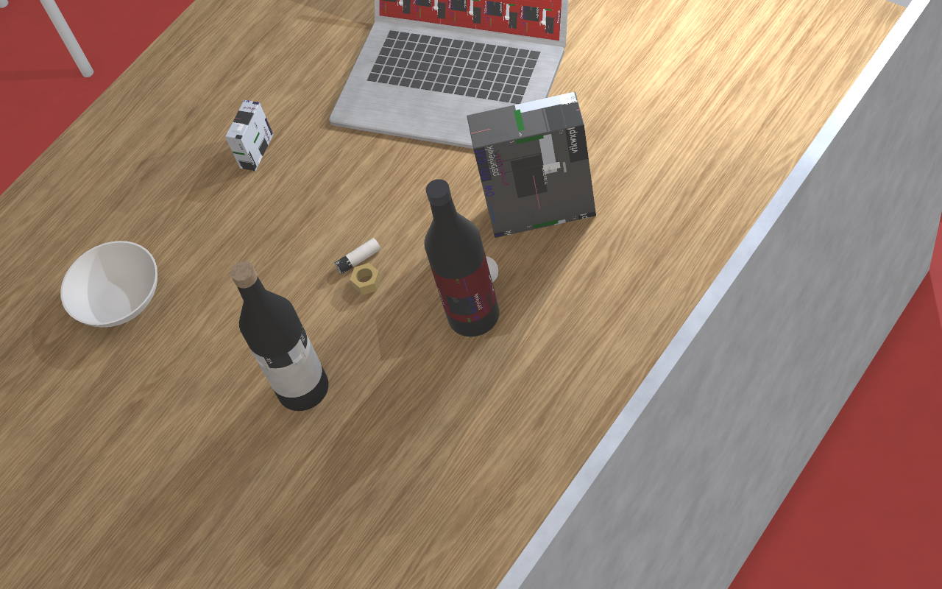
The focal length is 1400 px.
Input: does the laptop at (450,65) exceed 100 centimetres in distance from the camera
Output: Yes
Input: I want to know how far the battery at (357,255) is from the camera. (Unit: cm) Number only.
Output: 208
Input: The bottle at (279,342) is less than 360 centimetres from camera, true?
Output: Yes
